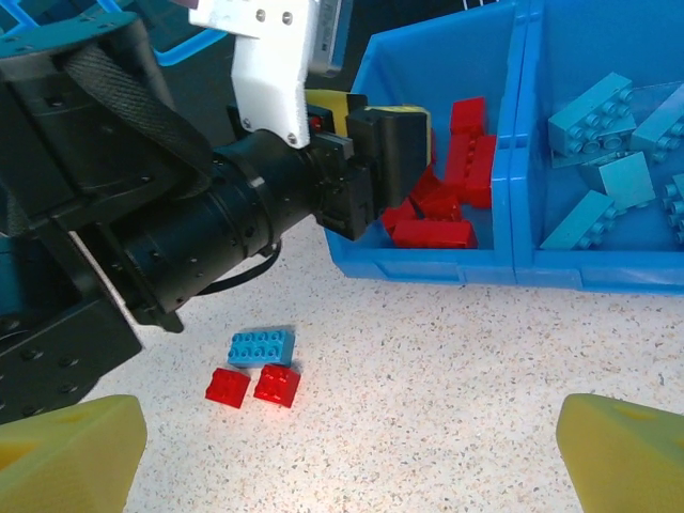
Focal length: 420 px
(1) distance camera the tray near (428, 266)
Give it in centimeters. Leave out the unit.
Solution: 33.7
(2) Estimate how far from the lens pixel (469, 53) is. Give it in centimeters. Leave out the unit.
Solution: 39.9
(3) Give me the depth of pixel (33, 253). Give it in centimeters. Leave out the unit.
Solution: 17.9
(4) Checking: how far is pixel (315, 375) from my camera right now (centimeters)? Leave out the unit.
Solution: 38.9
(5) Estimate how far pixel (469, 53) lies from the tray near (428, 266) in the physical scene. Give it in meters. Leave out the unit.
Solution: 0.219
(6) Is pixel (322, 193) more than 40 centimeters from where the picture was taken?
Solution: No.
